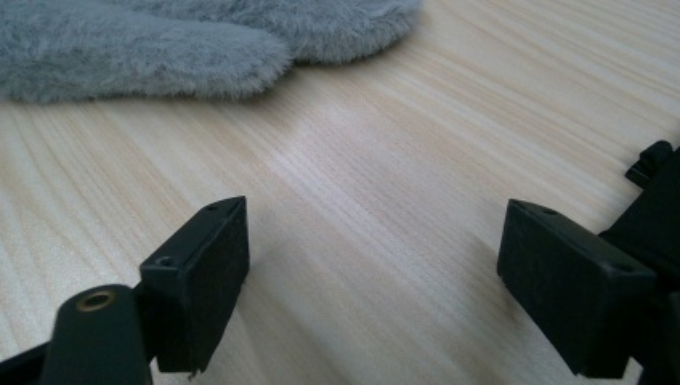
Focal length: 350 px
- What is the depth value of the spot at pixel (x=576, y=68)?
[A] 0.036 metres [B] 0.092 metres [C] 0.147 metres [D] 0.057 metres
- C
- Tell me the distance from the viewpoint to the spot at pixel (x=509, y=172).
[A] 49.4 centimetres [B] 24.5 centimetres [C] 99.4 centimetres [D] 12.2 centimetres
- D
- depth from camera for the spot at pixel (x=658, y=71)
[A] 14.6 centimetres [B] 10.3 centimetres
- A
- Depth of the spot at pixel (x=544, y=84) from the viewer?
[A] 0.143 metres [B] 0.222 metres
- A
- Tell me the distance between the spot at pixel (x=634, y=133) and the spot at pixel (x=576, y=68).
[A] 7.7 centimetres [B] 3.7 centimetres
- B
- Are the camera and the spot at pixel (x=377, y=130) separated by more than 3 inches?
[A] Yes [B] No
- A
